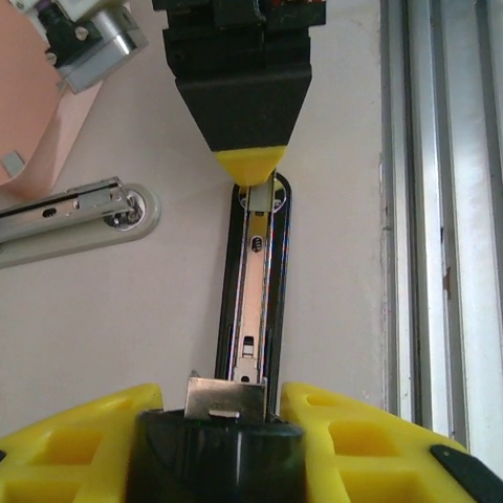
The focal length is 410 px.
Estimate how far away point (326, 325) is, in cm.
23.7
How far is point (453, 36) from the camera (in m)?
0.276
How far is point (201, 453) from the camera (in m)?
0.062
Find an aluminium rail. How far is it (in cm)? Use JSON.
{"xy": [461, 210], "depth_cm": 24.6}
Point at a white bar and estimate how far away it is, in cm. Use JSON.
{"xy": [12, 224], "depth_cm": 24.6}
